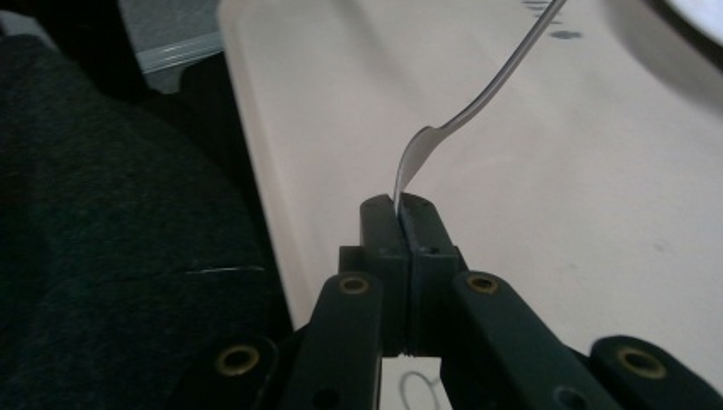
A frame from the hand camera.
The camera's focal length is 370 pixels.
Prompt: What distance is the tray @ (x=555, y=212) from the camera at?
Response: 19.1 cm

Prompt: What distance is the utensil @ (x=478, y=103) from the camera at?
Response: 21.9 cm

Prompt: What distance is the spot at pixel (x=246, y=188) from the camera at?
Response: 24.0 cm

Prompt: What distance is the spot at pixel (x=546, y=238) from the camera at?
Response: 18.5 cm

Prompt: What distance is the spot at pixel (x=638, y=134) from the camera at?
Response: 21.0 cm

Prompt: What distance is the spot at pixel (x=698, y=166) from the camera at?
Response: 19.9 cm

